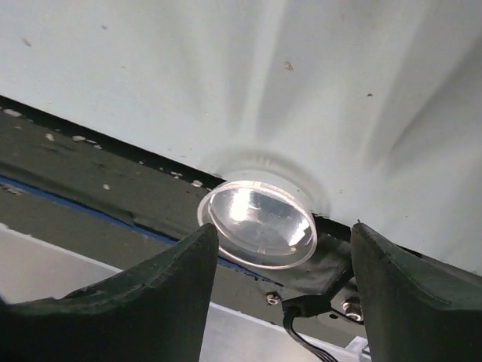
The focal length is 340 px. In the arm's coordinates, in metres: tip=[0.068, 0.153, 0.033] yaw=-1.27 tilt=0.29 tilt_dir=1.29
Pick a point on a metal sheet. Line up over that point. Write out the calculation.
Metal sheet: at (1, 259)
Where the gripper would land: (296, 187)
Gap right in the image ≈ -0.263 m
Gap up in the image ≈ -0.127 m
Image right, in the arm's axes = (cos(yaw), sin(yaw)) = (cos(-1.27), sin(-1.27)) = (0.296, -0.955)
Image up, in the arm's axes = (-sin(yaw), cos(yaw)) = (0.955, 0.296)
Move = gap right × image right + gap up × image up = -0.263 × (0.296, -0.955) + (-0.127) × (0.955, 0.296) = (-0.199, 0.214) m
Goal = tip + move = (0.068, 0.153) + (-0.199, 0.214) = (-0.131, 0.367) m
Length of the move = √((-0.199)² + 0.214²) = 0.292 m
Lined up already (within 0.02 m)? 0.292 ≥ 0.02, so no
